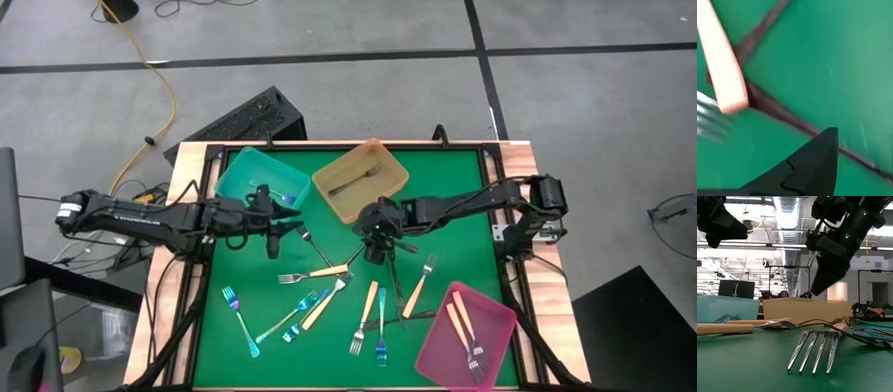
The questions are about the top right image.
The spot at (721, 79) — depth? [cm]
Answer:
20.0 cm
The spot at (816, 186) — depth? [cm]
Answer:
7.3 cm
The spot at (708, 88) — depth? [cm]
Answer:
21.5 cm
